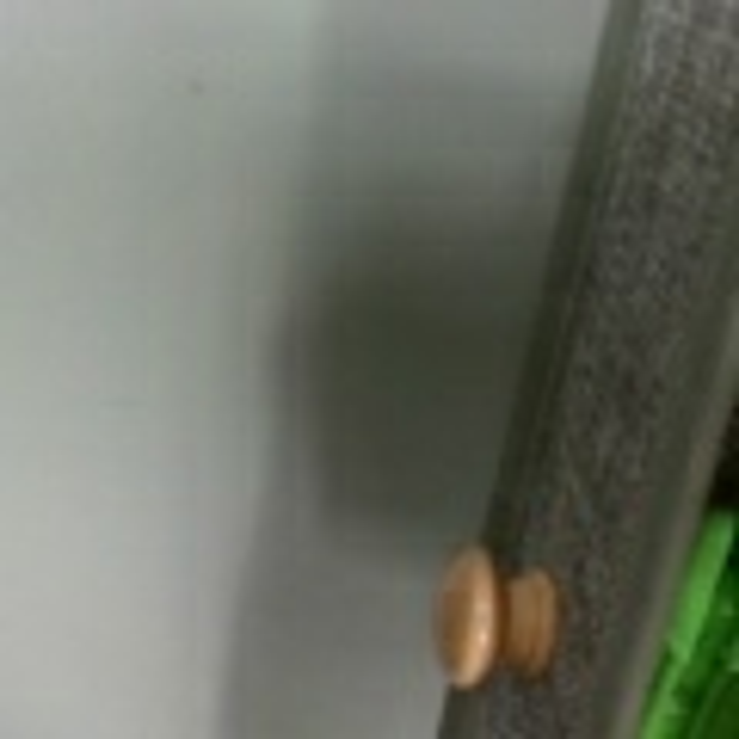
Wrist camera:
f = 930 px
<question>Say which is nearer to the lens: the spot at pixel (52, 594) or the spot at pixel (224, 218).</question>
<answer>spot at pixel (224, 218)</answer>
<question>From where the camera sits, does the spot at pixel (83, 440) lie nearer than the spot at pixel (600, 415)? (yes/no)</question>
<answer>no</answer>
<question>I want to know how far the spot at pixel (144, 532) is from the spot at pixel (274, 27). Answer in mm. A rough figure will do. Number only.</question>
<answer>151</answer>
